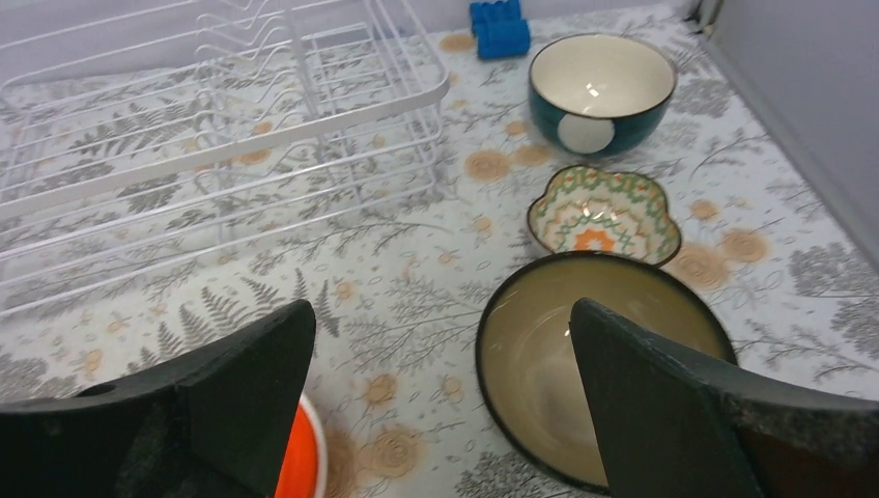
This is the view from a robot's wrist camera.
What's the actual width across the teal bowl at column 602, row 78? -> 10.8 centimetres
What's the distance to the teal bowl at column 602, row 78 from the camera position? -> 38.7 centimetres
